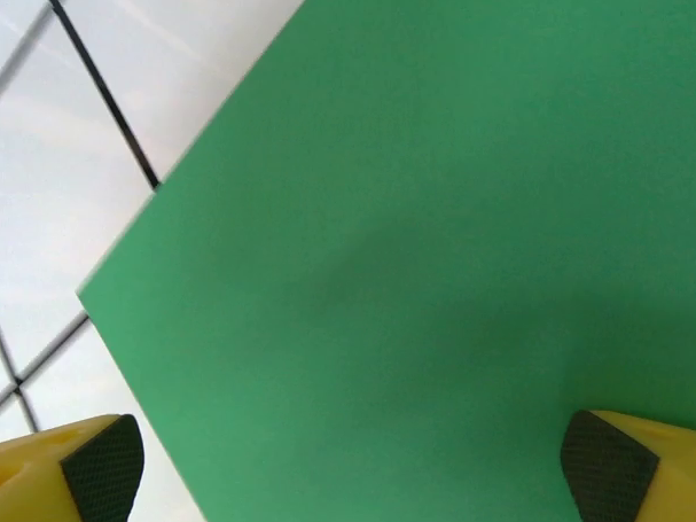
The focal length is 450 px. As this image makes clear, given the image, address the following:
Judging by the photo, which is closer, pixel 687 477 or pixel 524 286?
pixel 687 477

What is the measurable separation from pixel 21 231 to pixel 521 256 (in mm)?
176

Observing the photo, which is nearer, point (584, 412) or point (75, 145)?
point (584, 412)

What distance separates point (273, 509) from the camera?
12.2 cm

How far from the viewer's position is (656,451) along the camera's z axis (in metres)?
0.07

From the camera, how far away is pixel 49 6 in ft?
0.53

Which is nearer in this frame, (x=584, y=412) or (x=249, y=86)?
(x=584, y=412)

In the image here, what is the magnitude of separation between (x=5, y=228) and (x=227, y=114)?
0.11 metres

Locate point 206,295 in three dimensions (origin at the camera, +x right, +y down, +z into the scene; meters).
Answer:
(-0.040, 0.010, 0.129)

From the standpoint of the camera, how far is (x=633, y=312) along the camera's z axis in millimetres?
88

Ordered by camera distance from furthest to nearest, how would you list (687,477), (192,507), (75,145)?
1. (75,145)
2. (192,507)
3. (687,477)

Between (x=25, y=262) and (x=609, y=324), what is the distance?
0.625ft

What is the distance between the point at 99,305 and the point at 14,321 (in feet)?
0.17

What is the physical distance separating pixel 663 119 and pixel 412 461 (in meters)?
0.09

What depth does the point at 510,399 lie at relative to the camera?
0.10 meters

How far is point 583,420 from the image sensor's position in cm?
8.7

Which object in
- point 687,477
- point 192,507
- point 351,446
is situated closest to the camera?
point 687,477

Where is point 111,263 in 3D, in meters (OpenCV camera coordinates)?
(-0.076, 0.001, 0.144)

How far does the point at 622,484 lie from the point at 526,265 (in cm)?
4.3

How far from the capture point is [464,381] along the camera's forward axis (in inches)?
4.00

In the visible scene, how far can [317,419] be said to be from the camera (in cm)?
11.6

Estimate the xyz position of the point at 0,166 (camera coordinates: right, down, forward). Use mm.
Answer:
(-135, -37, 174)

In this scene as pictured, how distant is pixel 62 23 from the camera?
0.524 ft
